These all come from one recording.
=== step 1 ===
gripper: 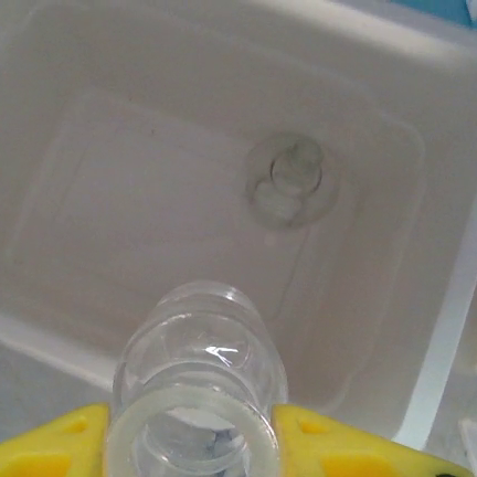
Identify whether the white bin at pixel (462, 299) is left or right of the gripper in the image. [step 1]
right
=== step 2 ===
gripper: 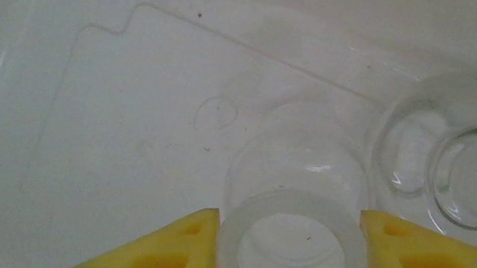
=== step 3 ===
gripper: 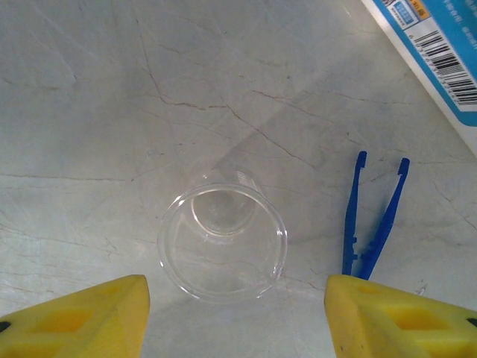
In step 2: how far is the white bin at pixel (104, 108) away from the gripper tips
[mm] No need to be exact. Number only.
134
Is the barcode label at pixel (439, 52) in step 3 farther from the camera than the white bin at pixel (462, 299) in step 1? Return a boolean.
false
